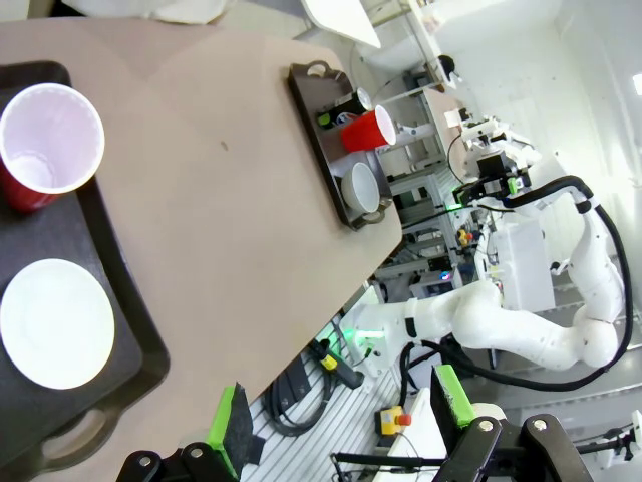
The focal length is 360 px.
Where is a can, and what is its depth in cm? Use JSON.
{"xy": [353, 104], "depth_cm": 76.1}
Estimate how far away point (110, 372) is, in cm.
34.8
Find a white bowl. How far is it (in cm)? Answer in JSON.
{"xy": [359, 188], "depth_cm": 86.1}
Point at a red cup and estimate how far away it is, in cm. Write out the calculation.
Pixel: (371, 131)
Opposite edges: (360, 117), (375, 147)
Size in the image = sqrt((375 - 360)**2 + (147 - 117)**2) = 34 px
True size ~ 7.9 cm
Distance = focal length * true size / size in the image = 360 * 7.9 / 34 = 83.6 cm
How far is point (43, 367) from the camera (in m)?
0.265
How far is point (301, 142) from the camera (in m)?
0.814
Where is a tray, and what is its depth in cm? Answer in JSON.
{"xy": [315, 84], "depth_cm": 79.8}
